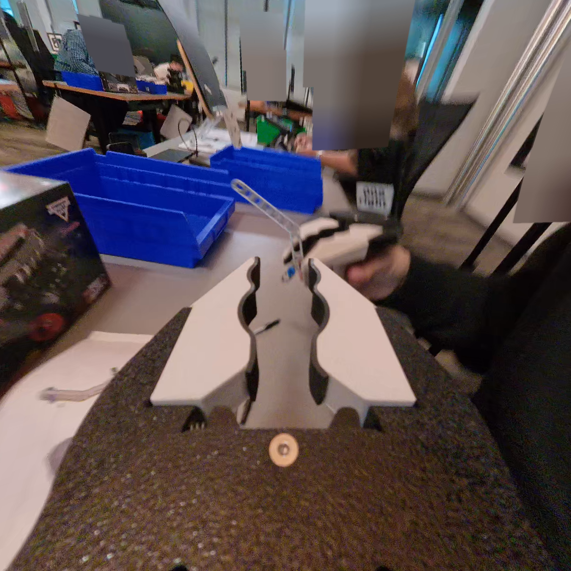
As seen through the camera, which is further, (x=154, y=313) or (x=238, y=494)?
(x=154, y=313)

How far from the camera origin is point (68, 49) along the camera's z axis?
2.34 meters

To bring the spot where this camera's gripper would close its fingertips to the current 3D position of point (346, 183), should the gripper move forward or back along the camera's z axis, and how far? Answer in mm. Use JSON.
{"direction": "forward", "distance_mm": 821}

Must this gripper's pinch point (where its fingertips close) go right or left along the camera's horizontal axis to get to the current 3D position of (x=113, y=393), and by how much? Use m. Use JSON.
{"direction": "left", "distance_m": 0.046}

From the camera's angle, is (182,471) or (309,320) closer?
(182,471)

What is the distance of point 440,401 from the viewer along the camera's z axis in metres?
0.06

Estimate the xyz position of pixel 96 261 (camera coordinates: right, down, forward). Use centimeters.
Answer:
(-23.9, -3.0, 30.3)

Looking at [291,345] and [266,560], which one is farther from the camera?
[291,345]

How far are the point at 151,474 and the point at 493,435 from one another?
31.2 cm

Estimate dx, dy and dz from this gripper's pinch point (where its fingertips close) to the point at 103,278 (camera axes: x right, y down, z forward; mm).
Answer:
(-243, 5, 168)

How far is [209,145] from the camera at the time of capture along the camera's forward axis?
1.11m

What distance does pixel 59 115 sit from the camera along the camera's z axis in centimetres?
236.0

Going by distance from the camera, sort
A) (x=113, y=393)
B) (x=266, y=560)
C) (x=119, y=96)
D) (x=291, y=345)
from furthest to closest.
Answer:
(x=119, y=96)
(x=291, y=345)
(x=113, y=393)
(x=266, y=560)

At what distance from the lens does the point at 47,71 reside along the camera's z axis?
2383mm

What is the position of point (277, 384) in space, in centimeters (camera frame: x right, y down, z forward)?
(-0.8, 10.7, 25.8)

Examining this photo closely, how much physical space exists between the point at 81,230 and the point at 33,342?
4.96 inches

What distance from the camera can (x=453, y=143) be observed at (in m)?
3.20

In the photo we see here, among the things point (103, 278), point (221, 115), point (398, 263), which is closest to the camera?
point (398, 263)

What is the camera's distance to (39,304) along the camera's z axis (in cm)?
23.6

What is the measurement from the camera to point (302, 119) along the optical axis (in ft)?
7.53

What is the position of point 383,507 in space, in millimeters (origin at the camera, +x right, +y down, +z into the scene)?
(17, 39, 42)

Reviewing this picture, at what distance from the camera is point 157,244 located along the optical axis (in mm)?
361

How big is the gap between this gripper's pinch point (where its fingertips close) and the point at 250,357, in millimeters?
87

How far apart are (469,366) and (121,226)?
54.8 centimetres

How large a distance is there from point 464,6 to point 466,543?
5673 mm

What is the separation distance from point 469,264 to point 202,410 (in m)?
1.06

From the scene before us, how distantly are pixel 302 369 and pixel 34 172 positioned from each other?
509 mm
